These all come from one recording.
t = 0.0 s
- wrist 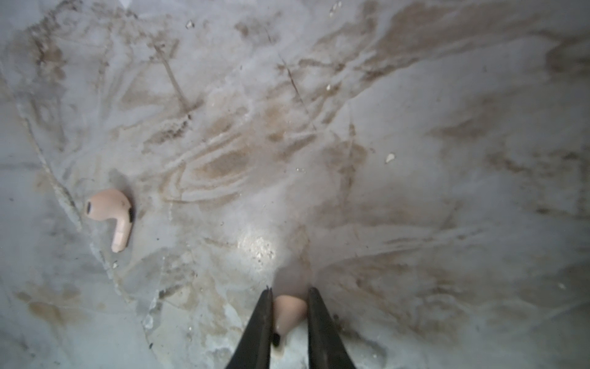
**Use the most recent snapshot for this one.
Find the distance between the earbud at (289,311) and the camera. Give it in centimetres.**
9.0 centimetres.

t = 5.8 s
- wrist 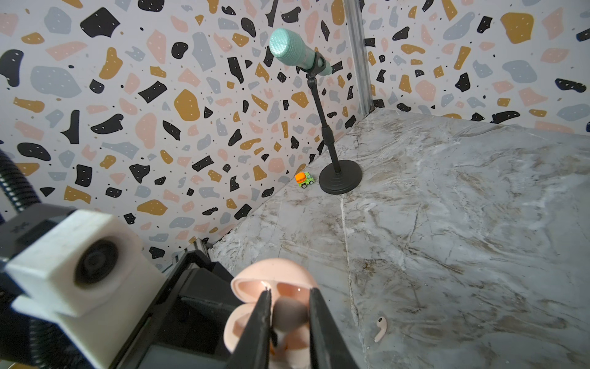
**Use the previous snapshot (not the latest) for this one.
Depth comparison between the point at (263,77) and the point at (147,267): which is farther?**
The point at (147,267).

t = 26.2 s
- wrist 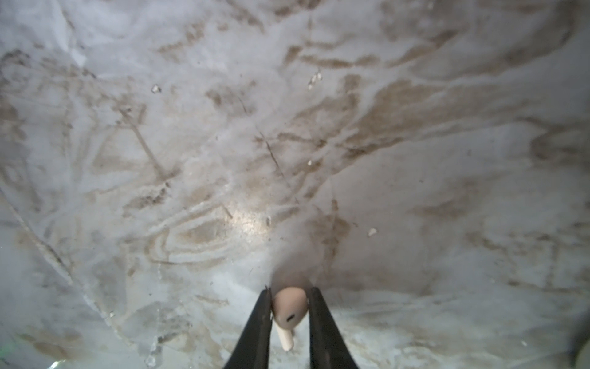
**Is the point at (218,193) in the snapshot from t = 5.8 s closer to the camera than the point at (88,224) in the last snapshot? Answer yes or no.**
No.

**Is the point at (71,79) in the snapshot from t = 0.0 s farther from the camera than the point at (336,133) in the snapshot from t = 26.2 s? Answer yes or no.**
Yes.

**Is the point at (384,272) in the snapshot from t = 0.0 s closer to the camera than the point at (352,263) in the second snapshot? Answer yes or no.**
Yes.

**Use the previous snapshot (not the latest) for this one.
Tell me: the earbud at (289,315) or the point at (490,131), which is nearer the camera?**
The earbud at (289,315).

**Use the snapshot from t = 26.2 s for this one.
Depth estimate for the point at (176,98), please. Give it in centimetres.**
8.4 centimetres.

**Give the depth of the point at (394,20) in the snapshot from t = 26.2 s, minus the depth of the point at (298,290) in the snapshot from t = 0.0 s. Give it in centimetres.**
-3.2 centimetres.

